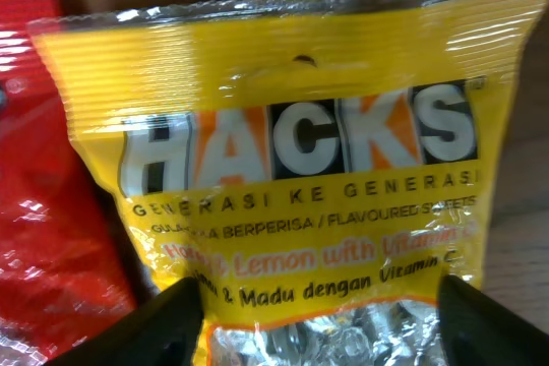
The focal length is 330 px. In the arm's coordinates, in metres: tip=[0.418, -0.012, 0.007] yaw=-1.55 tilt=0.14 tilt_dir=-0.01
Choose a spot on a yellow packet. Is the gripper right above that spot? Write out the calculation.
Yellow packet: pixel (288, 125)
Where the gripper would land: (314, 302)
Error right in the picture ≈ -0.007 m
Error up in the picture ≈ 0.050 m
Picture right, in the arm's axes = (cos(yaw), sin(yaw)) = (cos(-1.55), sin(-1.55)) = (0.021, -1.000)
Picture up, in the arm's axes = (-sin(yaw), cos(yaw)) = (1.000, 0.021)
Move = error right · picture right + error up · picture up = -0.007 · (0.021, -1.000) + 0.050 · (1.000, 0.021) = (0.050, 0.008) m
Target = tip + move = (0.418, -0.012) + (0.050, 0.008) = (0.468, -0.004) m
Distance to move = √(0.050² + 0.008²) = 0.051 m
Lined up (within 0.02 m)? 0.051 ≥ 0.02, so no
